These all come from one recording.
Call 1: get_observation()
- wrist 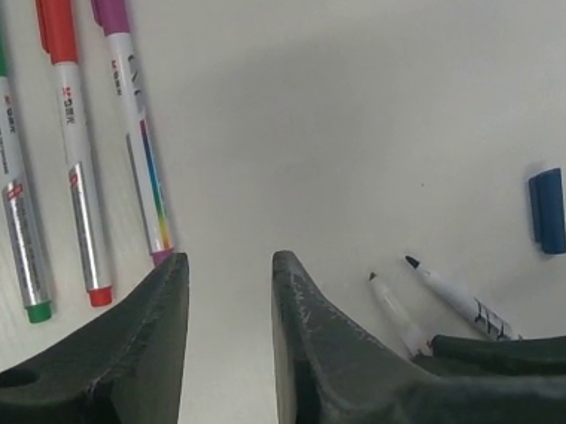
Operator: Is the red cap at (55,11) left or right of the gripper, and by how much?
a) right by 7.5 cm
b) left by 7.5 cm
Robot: b
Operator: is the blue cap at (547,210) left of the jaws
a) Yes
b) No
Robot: b
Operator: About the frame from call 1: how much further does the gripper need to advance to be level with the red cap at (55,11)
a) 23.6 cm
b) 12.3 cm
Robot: b
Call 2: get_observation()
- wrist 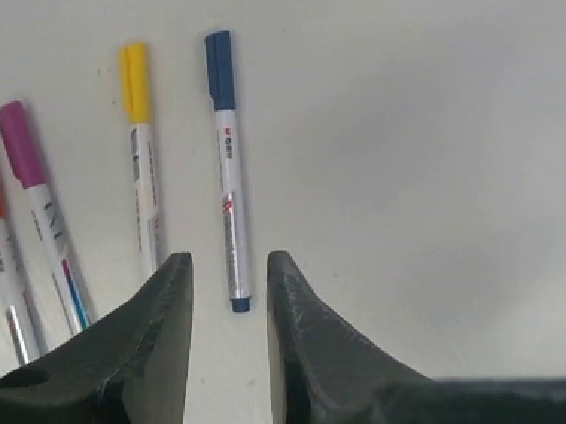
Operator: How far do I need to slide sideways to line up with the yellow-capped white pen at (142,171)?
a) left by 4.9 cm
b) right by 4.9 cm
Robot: a
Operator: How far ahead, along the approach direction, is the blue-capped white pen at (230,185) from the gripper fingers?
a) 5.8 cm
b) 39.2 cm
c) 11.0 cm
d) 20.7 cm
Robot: c
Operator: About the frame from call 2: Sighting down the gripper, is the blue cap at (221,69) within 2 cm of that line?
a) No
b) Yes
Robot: a
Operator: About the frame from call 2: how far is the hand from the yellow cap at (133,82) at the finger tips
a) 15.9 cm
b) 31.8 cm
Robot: a
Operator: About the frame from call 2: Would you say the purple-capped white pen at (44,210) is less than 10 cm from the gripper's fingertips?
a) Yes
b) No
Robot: b
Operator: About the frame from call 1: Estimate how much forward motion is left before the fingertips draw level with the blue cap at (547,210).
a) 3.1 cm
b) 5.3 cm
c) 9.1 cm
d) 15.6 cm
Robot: c
